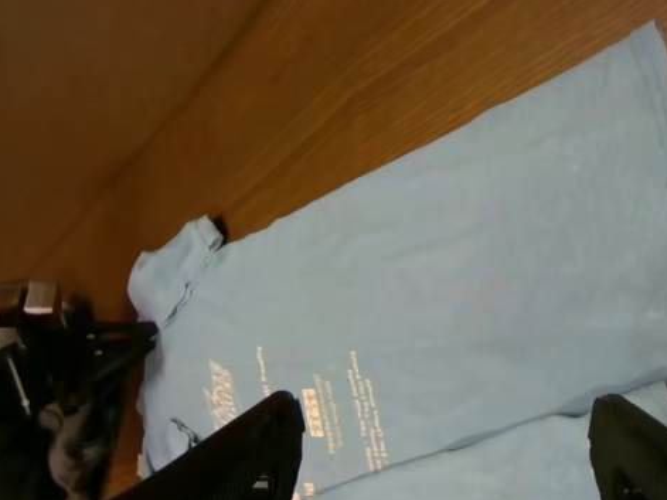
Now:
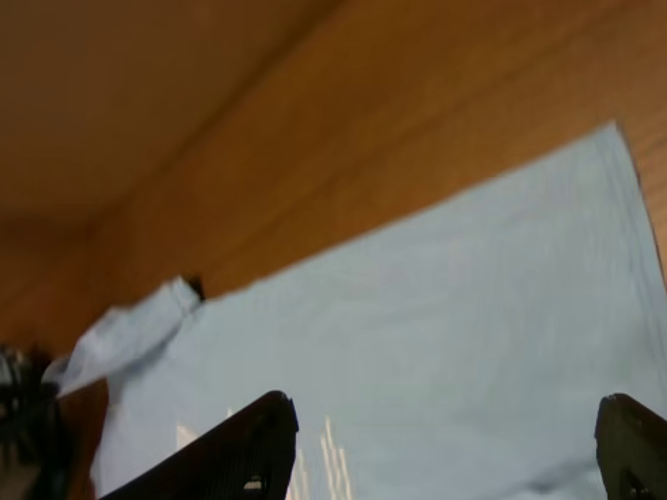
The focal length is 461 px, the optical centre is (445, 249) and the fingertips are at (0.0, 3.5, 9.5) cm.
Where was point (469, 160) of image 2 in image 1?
[491, 77]
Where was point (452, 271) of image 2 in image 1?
[473, 197]
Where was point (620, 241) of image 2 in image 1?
[658, 155]
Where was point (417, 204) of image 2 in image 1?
[435, 129]
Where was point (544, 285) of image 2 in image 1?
[572, 207]
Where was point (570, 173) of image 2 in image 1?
[602, 82]
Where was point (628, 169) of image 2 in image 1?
out of view
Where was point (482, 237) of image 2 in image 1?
[504, 160]
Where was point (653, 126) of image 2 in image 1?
out of view
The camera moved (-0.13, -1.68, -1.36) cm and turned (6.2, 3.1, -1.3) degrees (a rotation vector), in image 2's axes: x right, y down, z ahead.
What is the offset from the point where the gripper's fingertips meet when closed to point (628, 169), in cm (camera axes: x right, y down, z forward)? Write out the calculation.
In image 1: out of view, so can't triangulate
Depth by eye ≈ 26.9 cm
Right of the camera = (x - centre x) × depth / focal length = (628 - 445) × 26.9 / 461 = 10.7 cm
Down from the camera = (y - centre y) × depth / focal length = (169 - 249) × 26.9 / 461 = -4.7 cm
Offset = (right, down, depth) - fingertips = (10.7, -4.7, 26.9) - (0.0, 3.5, 9.5) = (10.7, -8.2, 17.4) cm
Between the fingers? no
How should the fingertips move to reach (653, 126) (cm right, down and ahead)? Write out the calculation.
In image 1: out of view, so can't triangulate
Depth by eye ≈ 26.5 cm
Right of the camera = (x - centre x) × depth / focal length = (653 - 445) × 26.5 / 461 = 12.0 cm
Down from the camera = (y - centre y) × depth / focal length = (126 - 249) × 26.5 / 461 = -7.1 cm
Offset = (right, down, depth) - fingertips = (12.0, -7.1, 26.5) - (0.0, 3.5, 9.5) = (12.0, -10.6, 17.0) cm
Between the fingers? no
